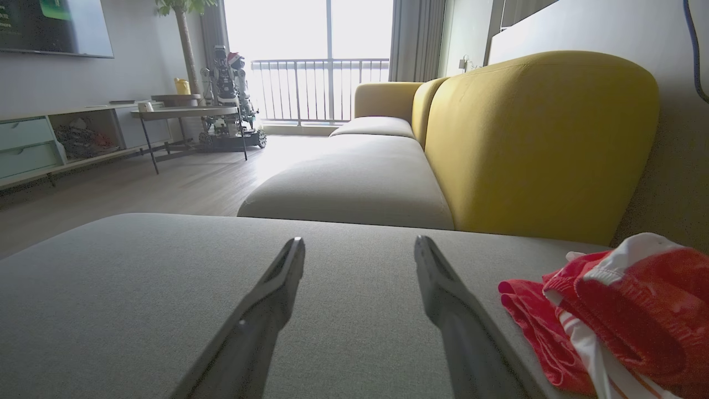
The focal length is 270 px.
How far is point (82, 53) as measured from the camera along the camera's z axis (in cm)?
187.0

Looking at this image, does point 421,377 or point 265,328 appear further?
point 421,377

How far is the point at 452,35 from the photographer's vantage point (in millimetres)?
2233

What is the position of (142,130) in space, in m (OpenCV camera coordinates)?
(-1.673, -0.536, 2.117)

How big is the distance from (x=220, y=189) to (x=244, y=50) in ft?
7.922

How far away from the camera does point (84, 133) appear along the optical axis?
1.883 m

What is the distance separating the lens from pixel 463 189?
0.601 metres

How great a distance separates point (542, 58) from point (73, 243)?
0.863m

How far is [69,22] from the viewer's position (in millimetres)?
1769

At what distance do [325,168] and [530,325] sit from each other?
0.712m

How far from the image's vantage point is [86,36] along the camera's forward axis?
1889 mm

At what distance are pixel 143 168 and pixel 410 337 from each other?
2.563 meters

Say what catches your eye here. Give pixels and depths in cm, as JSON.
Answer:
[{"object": "dark screen", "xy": [56, 24], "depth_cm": 169.6}]

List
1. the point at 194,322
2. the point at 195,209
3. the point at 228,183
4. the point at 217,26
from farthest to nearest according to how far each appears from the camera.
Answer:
the point at 217,26, the point at 228,183, the point at 195,209, the point at 194,322

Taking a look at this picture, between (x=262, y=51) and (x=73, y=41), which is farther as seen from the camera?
(x=262, y=51)

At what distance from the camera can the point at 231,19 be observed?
3.161 m

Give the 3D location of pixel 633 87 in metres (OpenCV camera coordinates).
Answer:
(0.424, -0.168, 0.396)

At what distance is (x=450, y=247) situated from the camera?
423 millimetres
